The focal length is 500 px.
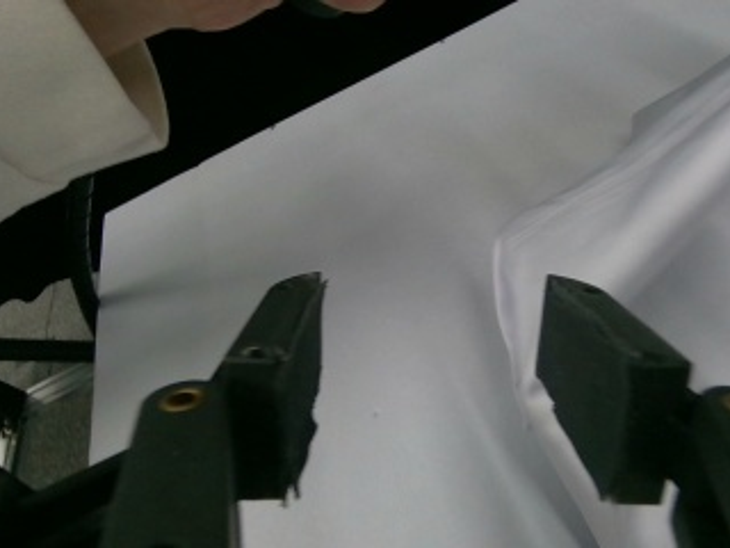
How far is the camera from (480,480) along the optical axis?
0.157 m

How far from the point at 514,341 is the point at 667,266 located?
62 millimetres

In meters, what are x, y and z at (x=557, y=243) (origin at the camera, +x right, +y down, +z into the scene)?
(0.077, -0.012, 0.195)

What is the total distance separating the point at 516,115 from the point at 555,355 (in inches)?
7.60

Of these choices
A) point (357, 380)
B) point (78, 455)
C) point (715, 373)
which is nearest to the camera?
point (715, 373)

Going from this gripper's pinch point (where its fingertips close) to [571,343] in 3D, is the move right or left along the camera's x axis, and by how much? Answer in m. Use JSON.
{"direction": "right", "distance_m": 0.023}

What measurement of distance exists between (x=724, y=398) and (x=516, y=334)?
115 millimetres

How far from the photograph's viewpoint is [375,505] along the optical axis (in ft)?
0.539

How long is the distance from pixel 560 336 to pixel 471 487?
8.7 centimetres

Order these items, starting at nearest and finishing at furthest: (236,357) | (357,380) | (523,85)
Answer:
(236,357), (357,380), (523,85)

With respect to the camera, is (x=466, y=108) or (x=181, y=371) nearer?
(x=181, y=371)

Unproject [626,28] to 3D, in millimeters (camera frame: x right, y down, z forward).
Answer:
(143, -134, 265)

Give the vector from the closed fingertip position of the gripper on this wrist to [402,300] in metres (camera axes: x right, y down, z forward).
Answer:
(0.003, 0.005, 0.098)

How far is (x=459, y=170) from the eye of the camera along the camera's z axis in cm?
24.3

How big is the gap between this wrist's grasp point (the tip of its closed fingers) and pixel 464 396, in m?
0.077

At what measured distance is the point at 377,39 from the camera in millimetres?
355

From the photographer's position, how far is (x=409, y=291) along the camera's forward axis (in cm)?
21.1

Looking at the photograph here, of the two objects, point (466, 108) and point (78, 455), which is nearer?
point (466, 108)

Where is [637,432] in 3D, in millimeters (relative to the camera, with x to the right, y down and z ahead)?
(40, 23, 70)

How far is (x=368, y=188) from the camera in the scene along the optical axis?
0.853 ft

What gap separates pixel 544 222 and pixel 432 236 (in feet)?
0.160

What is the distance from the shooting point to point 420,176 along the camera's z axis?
0.821 feet

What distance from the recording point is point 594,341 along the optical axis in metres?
0.078

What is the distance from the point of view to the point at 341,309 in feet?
0.718

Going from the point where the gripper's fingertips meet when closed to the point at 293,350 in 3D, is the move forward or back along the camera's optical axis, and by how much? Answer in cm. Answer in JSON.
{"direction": "back", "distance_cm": 3.7}

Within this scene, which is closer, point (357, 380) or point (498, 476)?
point (498, 476)
